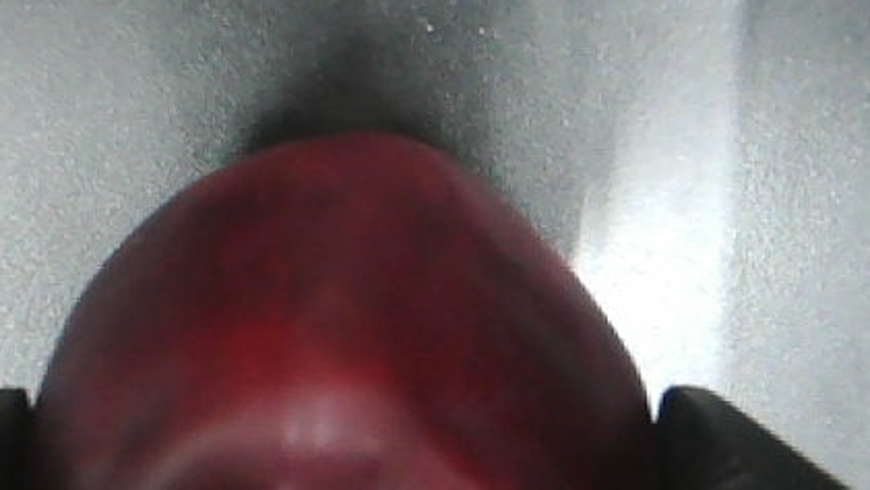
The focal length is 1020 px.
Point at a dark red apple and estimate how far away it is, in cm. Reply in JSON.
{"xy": [348, 480], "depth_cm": 9.1}
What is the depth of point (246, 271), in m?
0.106
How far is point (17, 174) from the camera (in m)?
0.159
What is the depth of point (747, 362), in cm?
16.5
